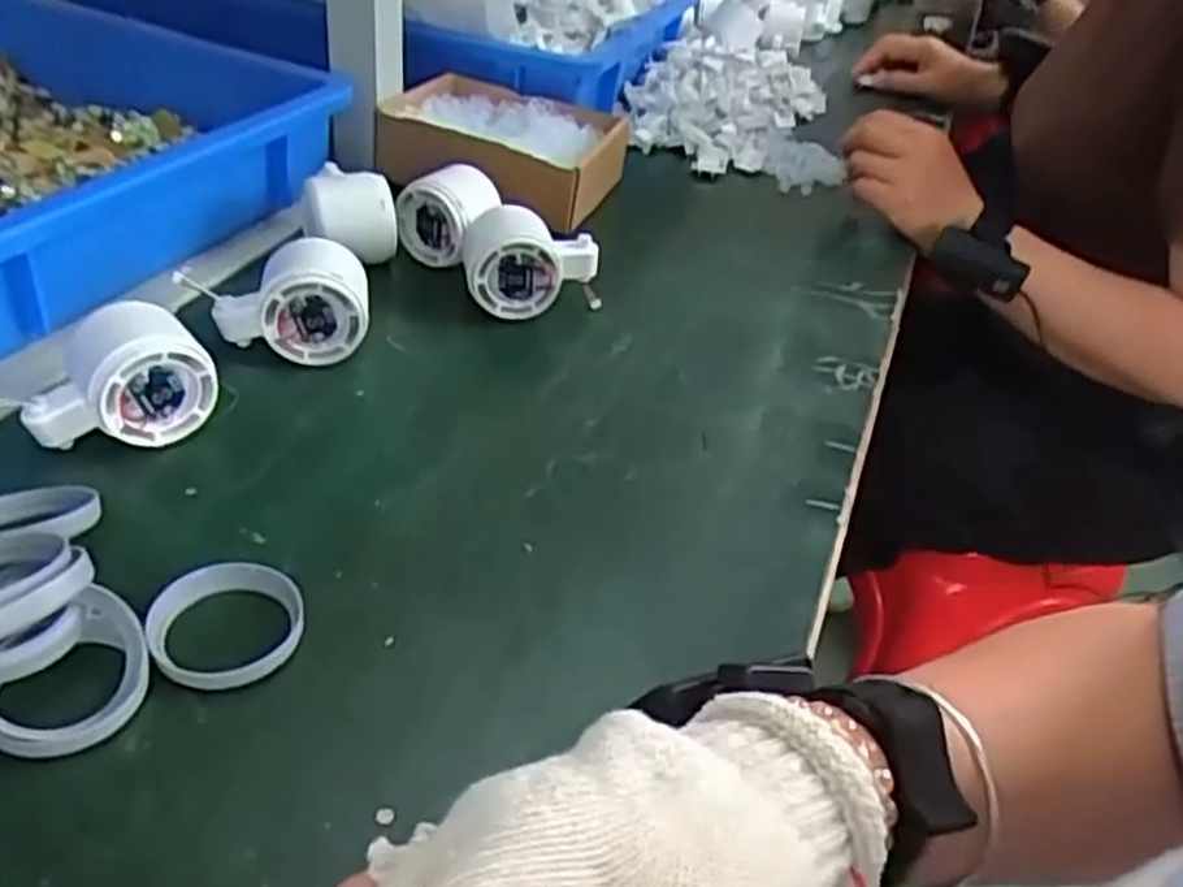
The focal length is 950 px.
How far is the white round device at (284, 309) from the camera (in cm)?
54.6
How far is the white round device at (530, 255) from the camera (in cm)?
61.3
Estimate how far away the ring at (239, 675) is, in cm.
38.4
